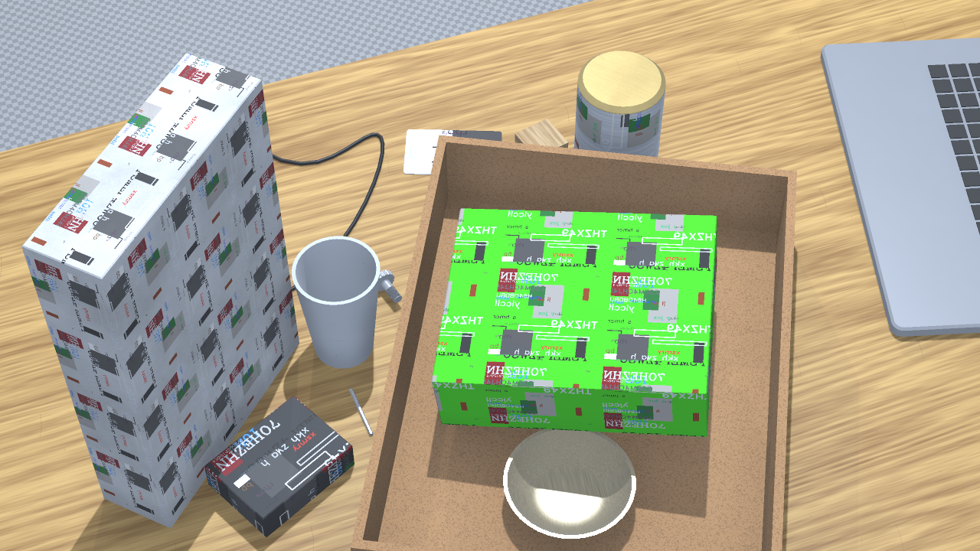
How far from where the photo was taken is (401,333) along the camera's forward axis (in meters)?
1.352

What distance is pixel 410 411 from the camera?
1.393 m

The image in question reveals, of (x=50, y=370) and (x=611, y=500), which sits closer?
(x=611, y=500)

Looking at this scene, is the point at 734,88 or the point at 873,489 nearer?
the point at 873,489

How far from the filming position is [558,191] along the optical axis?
1506mm

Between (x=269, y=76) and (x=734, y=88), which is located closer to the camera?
(x=734, y=88)

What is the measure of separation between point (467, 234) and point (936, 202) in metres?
0.422

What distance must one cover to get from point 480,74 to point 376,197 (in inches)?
6.96

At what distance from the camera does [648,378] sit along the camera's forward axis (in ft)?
4.260

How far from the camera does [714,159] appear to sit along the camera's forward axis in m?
1.566

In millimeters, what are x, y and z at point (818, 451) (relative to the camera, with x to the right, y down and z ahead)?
(257, 137, 1373)

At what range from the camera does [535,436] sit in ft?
4.423

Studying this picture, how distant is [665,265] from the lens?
135.9 centimetres

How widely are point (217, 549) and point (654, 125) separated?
1.657 feet

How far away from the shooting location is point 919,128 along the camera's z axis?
5.158 ft

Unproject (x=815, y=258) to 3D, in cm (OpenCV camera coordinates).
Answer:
(27.7, -1.5, 149.5)

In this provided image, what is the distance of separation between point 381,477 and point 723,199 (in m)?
0.395
